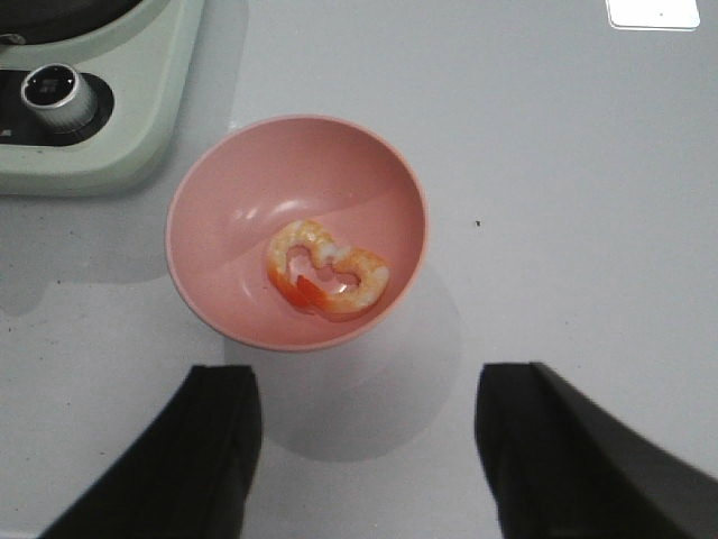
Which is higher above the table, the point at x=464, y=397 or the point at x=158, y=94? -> the point at x=158, y=94
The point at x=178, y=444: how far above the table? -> 8.6 inches
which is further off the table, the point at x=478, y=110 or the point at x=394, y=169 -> the point at x=394, y=169
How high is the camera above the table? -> 12.2 inches
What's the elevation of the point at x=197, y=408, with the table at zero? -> 8.4 inches
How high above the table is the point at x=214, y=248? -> 1.1 inches
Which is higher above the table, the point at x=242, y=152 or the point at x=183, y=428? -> the point at x=183, y=428
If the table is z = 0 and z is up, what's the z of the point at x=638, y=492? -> 9.2 inches
